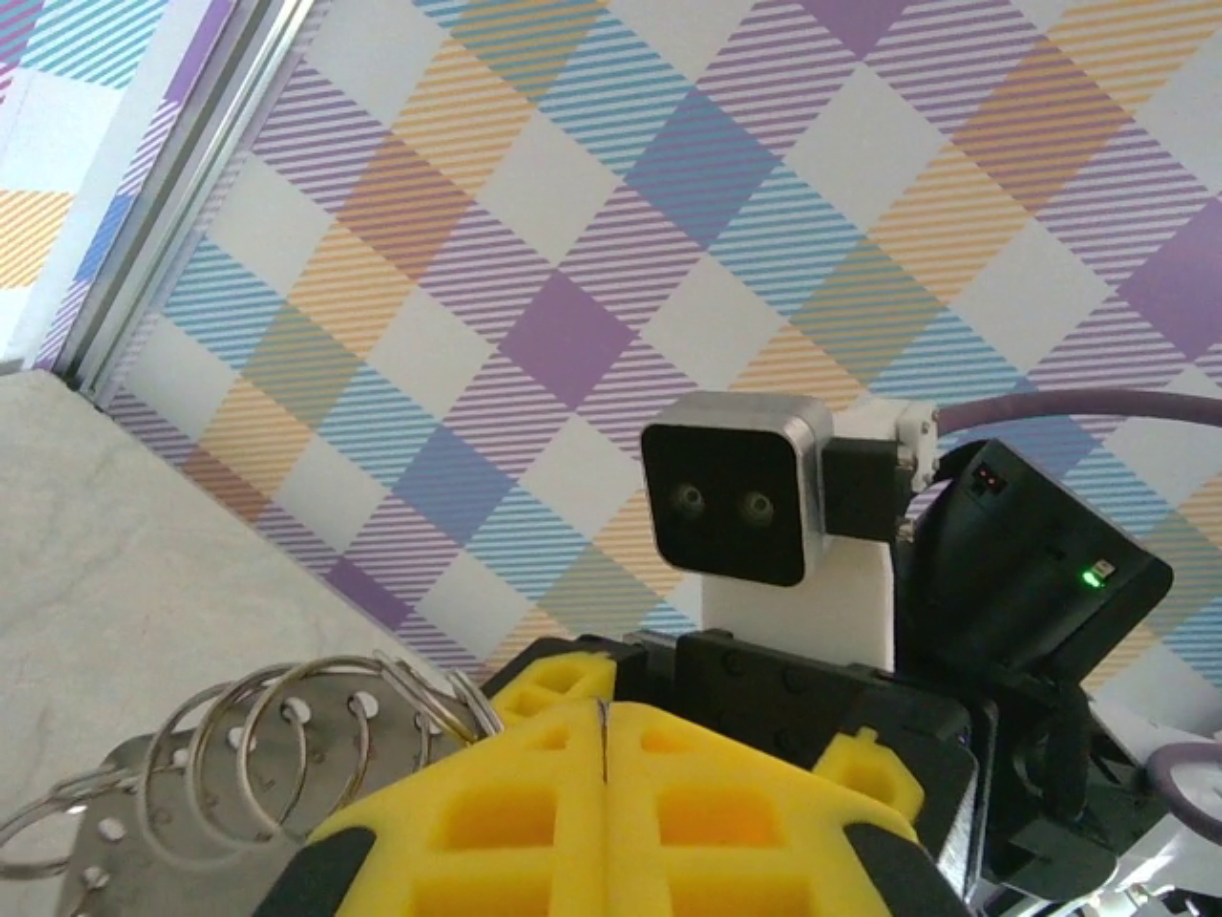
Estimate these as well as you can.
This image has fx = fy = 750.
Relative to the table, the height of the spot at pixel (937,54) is 636 millimetres.
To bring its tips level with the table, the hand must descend 386 millimetres.
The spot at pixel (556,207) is 375 millimetres above the table.
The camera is 439 millimetres above the table.
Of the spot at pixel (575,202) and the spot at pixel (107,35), the spot at pixel (107,35) is lower.
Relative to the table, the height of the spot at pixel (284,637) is 0 millimetres.
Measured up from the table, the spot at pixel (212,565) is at 0 millimetres.
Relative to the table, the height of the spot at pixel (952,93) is 624 millimetres.
